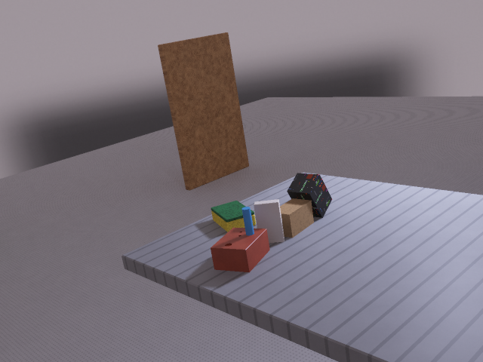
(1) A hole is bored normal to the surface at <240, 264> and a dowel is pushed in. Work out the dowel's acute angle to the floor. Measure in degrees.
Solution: 0
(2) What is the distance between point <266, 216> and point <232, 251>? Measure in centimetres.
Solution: 11.0
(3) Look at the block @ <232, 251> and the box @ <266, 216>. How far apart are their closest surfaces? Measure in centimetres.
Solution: 1.9
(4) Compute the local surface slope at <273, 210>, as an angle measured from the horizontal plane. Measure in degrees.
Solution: 90
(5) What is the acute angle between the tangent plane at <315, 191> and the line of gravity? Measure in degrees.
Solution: 1
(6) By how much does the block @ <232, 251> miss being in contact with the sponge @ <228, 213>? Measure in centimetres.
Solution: 7.5
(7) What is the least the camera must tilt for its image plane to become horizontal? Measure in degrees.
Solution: 73
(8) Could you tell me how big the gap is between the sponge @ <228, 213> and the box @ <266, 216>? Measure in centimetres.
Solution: 7.4
